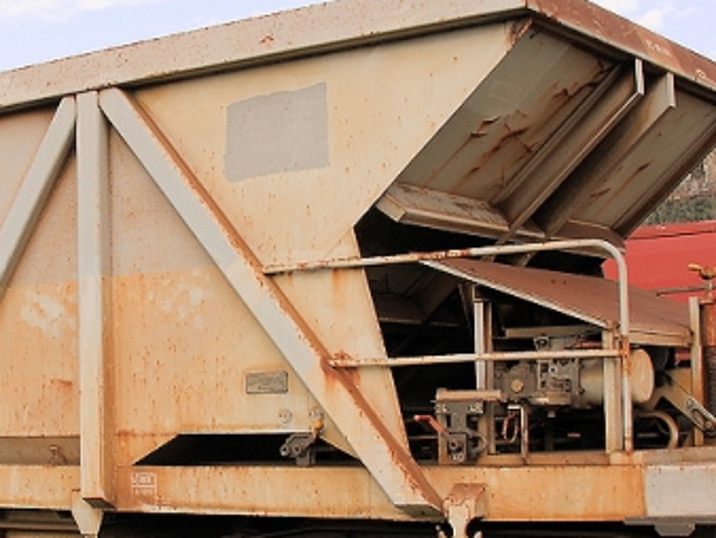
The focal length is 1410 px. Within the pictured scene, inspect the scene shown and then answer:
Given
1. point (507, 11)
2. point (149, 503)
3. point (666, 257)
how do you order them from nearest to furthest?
point (507, 11)
point (149, 503)
point (666, 257)

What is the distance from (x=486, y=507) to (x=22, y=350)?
10.6 ft

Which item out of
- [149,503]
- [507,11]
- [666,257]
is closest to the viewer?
[507,11]

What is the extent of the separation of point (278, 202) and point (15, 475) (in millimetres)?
2530

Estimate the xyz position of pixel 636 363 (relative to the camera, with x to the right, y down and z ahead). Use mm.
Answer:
(1324, 453, 6837)

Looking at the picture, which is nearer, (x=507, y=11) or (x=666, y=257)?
(x=507, y=11)

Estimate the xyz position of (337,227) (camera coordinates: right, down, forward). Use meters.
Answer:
(-0.11, -0.21, 7.22)

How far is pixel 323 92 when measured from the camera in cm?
733

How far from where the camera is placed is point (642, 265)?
16527mm

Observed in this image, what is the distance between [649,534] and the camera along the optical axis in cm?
687

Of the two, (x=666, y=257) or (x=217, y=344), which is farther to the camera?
(x=666, y=257)

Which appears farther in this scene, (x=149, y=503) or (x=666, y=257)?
(x=666, y=257)

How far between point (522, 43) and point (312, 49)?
3.71 ft

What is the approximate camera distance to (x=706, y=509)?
645 cm

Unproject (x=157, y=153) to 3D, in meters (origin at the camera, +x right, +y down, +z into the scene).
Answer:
(-1.11, -0.64, 7.78)

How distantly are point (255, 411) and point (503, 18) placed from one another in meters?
2.44

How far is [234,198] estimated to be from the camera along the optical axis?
762 cm

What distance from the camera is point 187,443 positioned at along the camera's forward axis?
8.12m

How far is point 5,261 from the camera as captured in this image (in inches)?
335

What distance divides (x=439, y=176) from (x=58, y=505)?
300 cm

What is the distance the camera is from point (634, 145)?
26.9ft

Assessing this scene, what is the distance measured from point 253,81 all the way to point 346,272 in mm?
1207

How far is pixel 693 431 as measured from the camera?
7.51 metres
